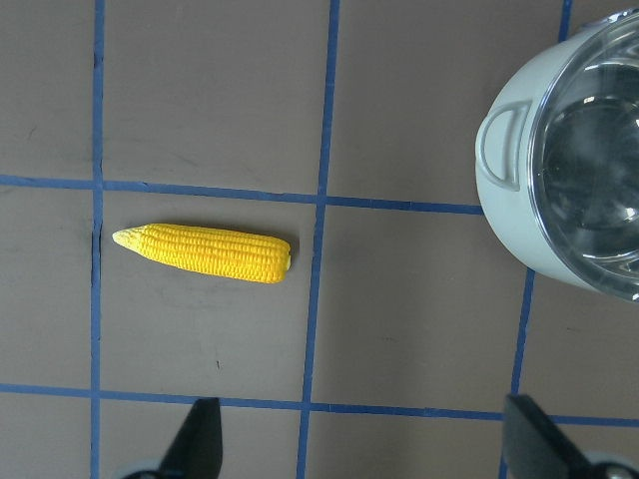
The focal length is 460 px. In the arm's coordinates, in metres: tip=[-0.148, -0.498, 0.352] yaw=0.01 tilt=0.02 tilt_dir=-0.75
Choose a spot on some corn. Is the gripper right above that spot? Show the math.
Corn: at (247, 256)
Spot straight below the gripper: (329, 255)
Error right in the image ≈ -0.083 m
Error up in the image ≈ 0.007 m
Image right, in the arm's axes = (cos(yaw), sin(yaw)) = (cos(0.01), sin(0.01)) = (1.000, 0.010)
Image up, in the arm's axes = (-sin(yaw), cos(yaw)) = (-0.010, 1.000)
Move = error right · image right + error up · image up = -0.083 · (1.000, 0.010) + 0.007 · (-0.010, 1.000) = (-0.083, 0.006) m
Target = tip + move = (-0.148, -0.498) + (-0.083, 0.006) = (-0.231, -0.492) m
Length of the move = √((-0.083)² + 0.006²) = 0.083 m
Lined up (within 0.02 m)? 0.083 ≥ 0.02, so no
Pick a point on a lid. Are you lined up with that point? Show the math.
Lid: at (584, 145)
Spot straight below the gripper: (329, 255)
Error right in the image ≈ 0.256 m
Error up in the image ≈ 0.114 m
Image right, in the arm's axes = (cos(yaw), sin(yaw)) = (cos(0.01), sin(0.01)) = (1.000, 0.010)
Image up, in the arm's axes = (-sin(yaw), cos(yaw)) = (-0.010, 1.000)
Move = error right · image right + error up · image up = 0.256 · (1.000, 0.010) + 0.114 · (-0.010, 1.000) = (0.255, 0.117) m
Target = tip + move = (-0.148, -0.498) + (0.255, 0.117) = (0.107, -0.381) m
Length of the move = √(0.255² + 0.117²) = 0.281 m
Lined up (within 0.02 m)? 0.281 ≥ 0.02, so no
